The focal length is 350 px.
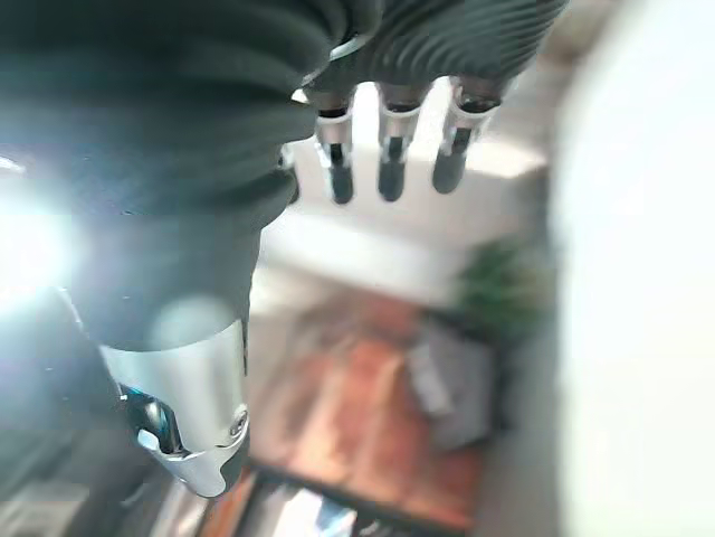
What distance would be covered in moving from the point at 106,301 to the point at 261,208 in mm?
31

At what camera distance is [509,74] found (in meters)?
0.098

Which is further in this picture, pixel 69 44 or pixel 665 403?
pixel 665 403

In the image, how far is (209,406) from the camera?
75 mm

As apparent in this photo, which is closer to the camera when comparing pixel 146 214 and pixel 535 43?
pixel 146 214

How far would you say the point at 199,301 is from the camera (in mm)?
70

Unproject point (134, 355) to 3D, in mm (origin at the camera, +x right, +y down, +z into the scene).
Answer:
(-37, 12, 63)

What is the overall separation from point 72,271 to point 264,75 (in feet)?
0.140

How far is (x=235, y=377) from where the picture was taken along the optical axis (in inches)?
3.25

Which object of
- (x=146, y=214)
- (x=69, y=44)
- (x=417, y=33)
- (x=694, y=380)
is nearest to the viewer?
(x=69, y=44)

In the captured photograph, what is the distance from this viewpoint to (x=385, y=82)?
10.2 cm

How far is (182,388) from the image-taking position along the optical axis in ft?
0.231

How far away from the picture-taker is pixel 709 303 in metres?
0.502

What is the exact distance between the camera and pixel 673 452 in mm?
500

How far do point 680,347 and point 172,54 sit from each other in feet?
2.430

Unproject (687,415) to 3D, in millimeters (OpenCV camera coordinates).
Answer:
(488, 182, 490)

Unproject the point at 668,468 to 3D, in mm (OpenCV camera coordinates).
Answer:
(473, 262, 501)

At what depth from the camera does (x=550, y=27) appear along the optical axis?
0.294 feet

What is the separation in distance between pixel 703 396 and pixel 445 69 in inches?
25.07

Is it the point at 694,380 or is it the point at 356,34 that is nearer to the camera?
the point at 356,34

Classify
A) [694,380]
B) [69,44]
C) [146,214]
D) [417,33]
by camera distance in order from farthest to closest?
[694,380] → [417,33] → [146,214] → [69,44]

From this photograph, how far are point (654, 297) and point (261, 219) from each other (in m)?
0.802

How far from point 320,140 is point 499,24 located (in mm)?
74
